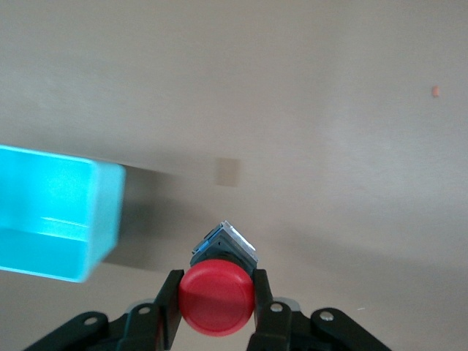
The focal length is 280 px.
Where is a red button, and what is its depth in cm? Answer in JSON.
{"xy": [215, 289], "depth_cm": 13.7}
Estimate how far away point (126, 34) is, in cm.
29.3
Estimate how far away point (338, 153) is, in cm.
29.6
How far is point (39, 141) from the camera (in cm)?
30.6
